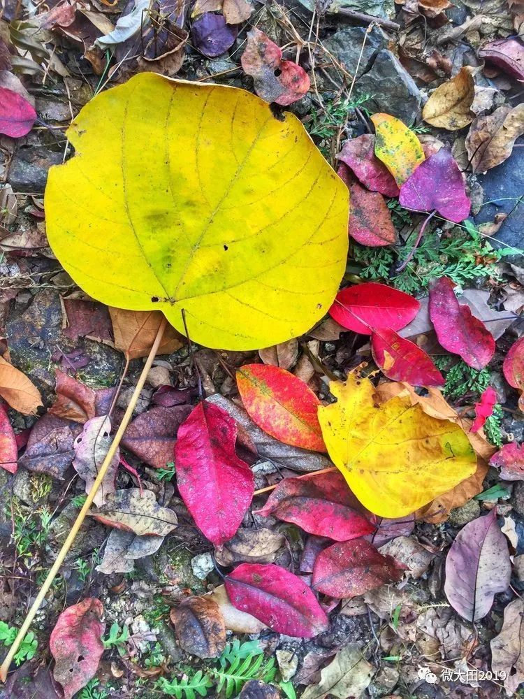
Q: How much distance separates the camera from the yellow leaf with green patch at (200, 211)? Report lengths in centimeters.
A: 27.5 cm
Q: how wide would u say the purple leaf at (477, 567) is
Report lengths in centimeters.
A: 3.0 cm
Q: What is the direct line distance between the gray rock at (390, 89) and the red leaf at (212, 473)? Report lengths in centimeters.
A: 19.0 cm
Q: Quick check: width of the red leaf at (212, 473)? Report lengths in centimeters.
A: 3.2 cm
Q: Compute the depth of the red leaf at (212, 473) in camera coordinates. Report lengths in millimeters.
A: 292 mm
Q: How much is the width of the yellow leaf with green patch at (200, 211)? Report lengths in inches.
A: 5.0 in
